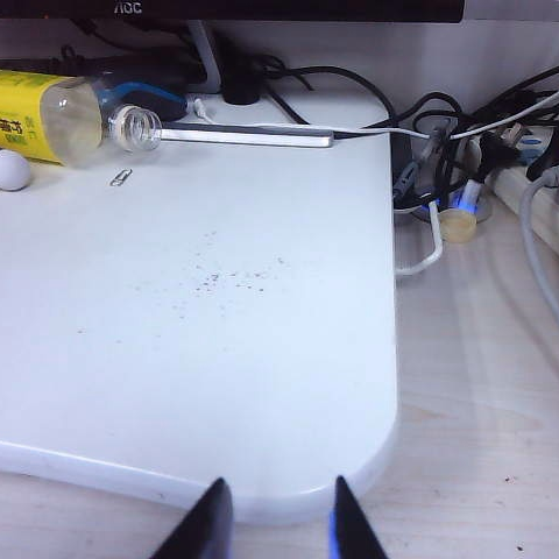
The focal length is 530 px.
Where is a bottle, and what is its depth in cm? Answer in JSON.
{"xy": [47, 117], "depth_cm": 37.2}
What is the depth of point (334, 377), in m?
0.23
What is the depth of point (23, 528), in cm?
23.2
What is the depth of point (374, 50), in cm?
54.3
